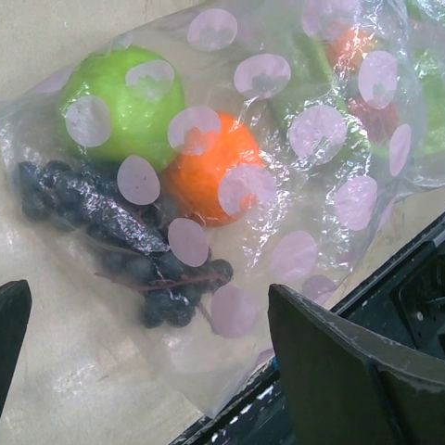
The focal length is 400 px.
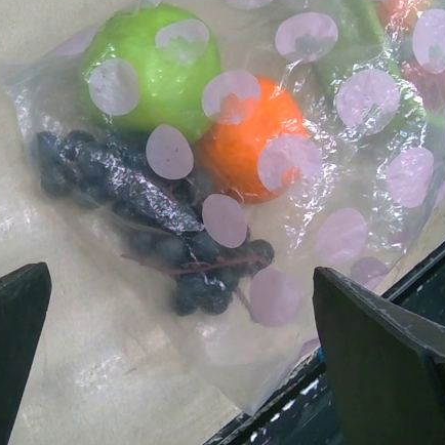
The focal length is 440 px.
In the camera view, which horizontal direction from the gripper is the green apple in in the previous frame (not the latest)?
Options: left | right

left

